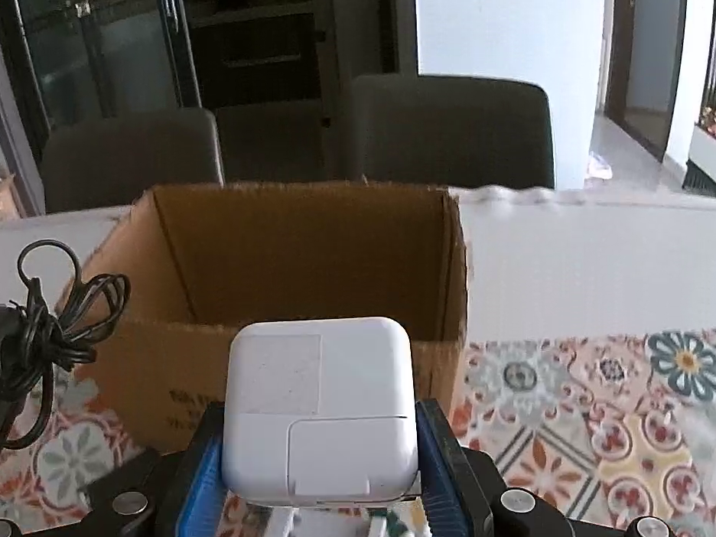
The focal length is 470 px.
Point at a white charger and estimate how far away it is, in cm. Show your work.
Location: (320, 398)
Opposite edges: (225, 414), (414, 410)
Size in the image = sqrt((414 - 225)^2 + (414 - 410)^2) = 189 px
Actual size: about 4.2 cm
Depth = focal length * actual size / size in the image = 470 * 4.2 / 189 = 10.4 cm
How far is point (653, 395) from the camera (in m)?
0.33
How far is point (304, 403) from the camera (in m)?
0.10
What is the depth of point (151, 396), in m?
0.29
